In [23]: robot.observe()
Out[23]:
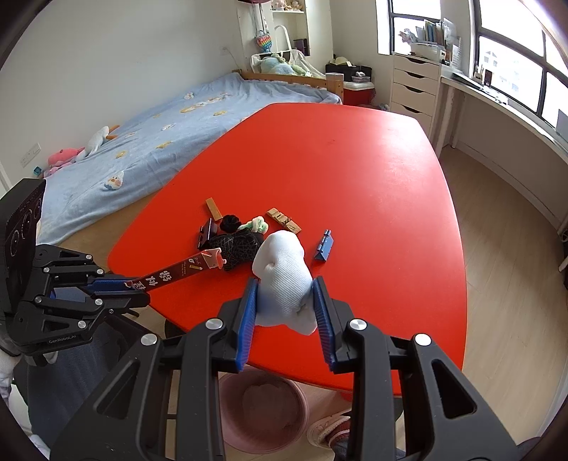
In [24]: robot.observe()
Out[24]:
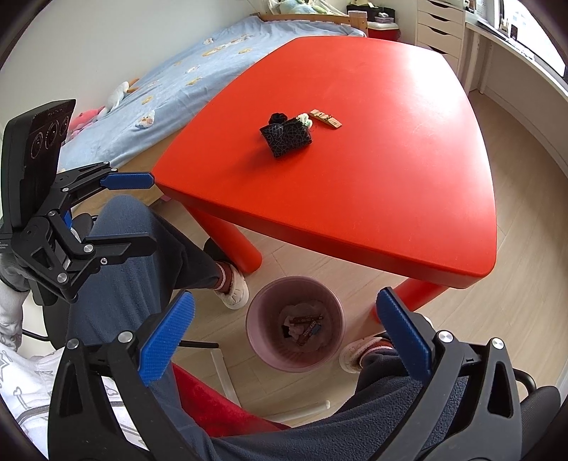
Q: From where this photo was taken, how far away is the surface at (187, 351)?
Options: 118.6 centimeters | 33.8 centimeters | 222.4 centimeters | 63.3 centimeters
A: 63.3 centimeters
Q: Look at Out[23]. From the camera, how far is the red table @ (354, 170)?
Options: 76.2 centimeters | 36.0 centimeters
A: 36.0 centimeters
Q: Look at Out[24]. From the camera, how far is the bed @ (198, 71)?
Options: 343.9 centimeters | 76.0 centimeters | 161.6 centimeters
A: 76.0 centimeters
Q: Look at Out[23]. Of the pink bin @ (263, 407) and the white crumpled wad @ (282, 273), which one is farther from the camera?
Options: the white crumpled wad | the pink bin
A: the pink bin
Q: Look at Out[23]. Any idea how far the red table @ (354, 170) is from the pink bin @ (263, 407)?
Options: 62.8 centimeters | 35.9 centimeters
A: 62.8 centimeters
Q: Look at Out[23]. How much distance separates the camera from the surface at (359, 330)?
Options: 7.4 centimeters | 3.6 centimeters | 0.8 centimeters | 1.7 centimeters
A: 7.4 centimeters
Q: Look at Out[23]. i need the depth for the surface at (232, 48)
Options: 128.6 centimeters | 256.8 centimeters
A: 128.6 centimeters
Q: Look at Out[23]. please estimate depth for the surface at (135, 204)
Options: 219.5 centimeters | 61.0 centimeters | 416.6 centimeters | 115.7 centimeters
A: 61.0 centimeters
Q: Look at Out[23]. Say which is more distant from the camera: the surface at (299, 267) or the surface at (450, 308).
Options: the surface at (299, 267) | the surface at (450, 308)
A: the surface at (450, 308)
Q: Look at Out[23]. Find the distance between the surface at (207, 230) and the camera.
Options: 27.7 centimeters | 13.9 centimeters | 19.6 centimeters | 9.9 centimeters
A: 27.7 centimeters
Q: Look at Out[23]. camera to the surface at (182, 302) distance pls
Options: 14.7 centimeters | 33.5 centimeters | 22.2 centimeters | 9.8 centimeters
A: 22.2 centimeters
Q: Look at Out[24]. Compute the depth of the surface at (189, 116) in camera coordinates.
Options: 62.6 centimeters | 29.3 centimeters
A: 62.6 centimeters
